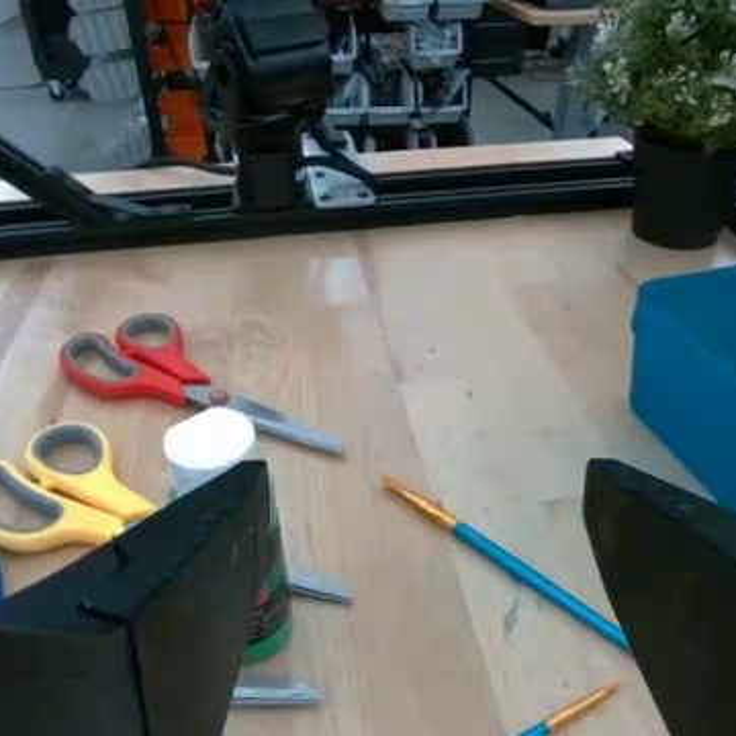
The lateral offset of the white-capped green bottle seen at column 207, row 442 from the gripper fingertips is 56 millimetres left.
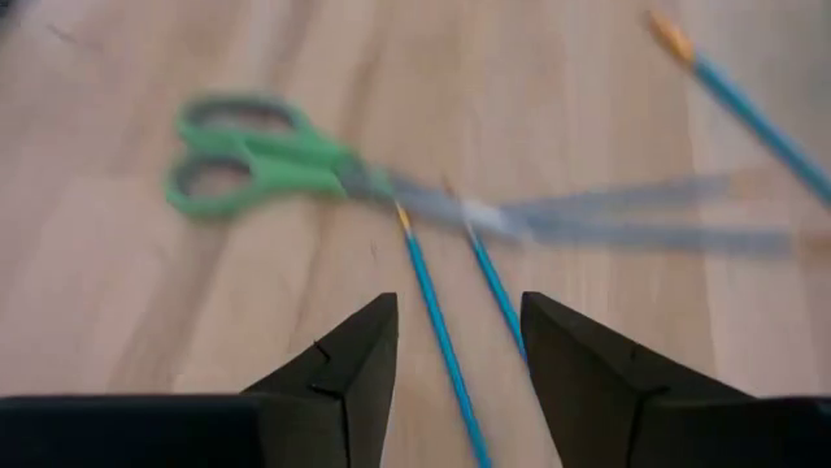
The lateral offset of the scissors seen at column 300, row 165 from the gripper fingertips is 70 millimetres left.
